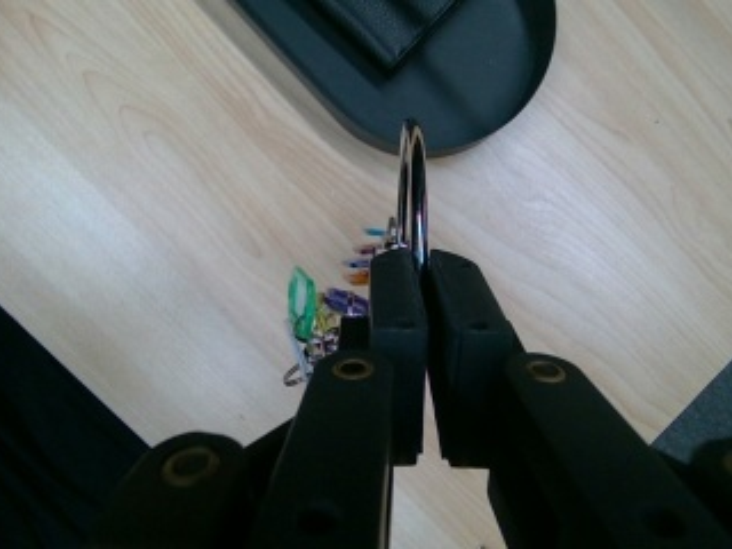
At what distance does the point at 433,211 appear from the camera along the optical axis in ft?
1.058

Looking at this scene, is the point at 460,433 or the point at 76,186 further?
the point at 76,186

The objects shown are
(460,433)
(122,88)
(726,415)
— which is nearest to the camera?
(460,433)

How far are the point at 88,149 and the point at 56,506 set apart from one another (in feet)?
0.762

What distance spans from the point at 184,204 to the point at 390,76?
15.3 cm

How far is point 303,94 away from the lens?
31.4 centimetres

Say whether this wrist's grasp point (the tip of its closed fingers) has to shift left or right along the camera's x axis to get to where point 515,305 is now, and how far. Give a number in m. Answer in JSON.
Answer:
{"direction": "right", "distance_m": 0.088}

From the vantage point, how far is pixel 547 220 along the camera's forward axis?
1.069 ft

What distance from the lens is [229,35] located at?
311 mm

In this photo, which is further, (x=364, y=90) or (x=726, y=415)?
(x=726, y=415)

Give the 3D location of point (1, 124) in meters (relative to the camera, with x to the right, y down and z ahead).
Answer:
(-0.222, -0.091, 0.307)

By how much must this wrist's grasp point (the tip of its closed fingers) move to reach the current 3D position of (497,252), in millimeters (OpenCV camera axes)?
(75, -21, 213)

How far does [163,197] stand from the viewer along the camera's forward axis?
313 millimetres

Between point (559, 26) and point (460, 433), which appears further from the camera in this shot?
point (559, 26)

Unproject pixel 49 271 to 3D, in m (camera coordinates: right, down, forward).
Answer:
(-0.196, -0.002, 0.311)

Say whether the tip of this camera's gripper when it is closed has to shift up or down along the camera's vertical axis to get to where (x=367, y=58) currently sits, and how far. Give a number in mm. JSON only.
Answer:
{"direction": "up", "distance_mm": 141}

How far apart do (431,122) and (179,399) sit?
0.237 meters

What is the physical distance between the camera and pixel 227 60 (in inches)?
12.27

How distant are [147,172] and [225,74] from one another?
7.8 centimetres

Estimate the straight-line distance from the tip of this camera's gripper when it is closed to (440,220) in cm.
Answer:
21.7

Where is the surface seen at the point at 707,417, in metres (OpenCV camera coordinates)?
(0.713, 0.298, 1.011)

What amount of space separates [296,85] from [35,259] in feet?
0.637

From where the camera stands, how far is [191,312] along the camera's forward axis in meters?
0.316

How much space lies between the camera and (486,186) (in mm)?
323

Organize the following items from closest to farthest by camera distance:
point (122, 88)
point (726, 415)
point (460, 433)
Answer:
point (460, 433) → point (122, 88) → point (726, 415)

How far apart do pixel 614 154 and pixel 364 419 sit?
32.8cm

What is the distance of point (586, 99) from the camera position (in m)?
0.324
